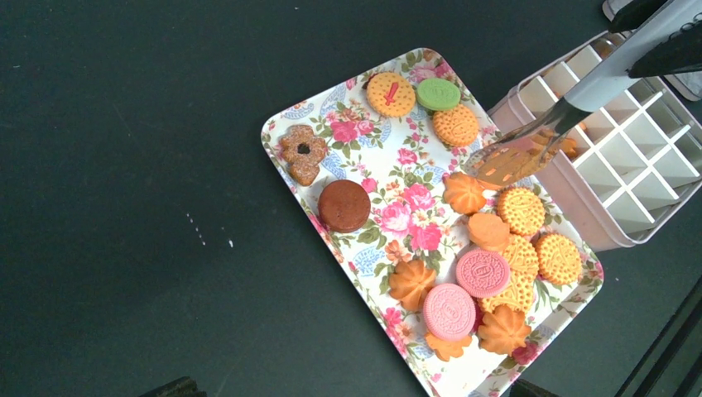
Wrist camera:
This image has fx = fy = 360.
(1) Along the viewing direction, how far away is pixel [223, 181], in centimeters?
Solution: 30.1 centimeters
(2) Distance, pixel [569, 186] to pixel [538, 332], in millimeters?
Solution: 135 millimeters
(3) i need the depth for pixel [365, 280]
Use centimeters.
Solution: 30.0 centimeters
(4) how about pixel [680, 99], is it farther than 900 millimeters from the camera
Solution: Nope
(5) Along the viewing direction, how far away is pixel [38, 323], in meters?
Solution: 0.244 meters
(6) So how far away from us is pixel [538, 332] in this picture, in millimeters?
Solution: 317 millimeters
